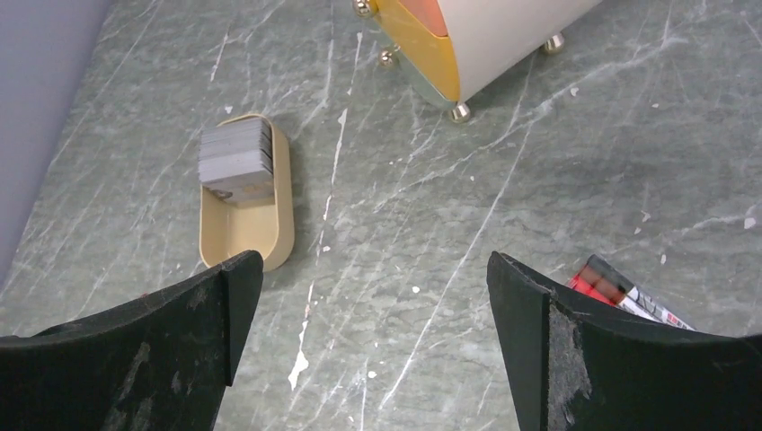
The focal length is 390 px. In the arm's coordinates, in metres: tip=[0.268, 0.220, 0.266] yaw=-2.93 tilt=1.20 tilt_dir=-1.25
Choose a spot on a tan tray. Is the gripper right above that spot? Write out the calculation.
Tan tray: at (252, 224)
Going straight down, the gripper lands at: (457, 310)
Gap right in the image: about -0.240 m
Gap up in the image: about 0.106 m
Image right, in the arm's axes = (cos(yaw), sin(yaw)) = (cos(-2.93), sin(-2.93)) = (-0.978, -0.210)
Image up, in the arm's axes = (-sin(yaw), cos(yaw)) = (0.210, -0.978)
Move = gap right * image right + gap up * image up = -0.240 * (-0.978, -0.210) + 0.106 * (0.210, -0.978) = (0.257, -0.053) m
Target = tip + move = (0.268, 0.220) + (0.257, -0.053) = (0.525, 0.167) m
Length of the move = sqrt(0.257^2 + (-0.053)^2) = 0.262 m
Lined up (within 0.02 m)? 0.262 >= 0.02, so no
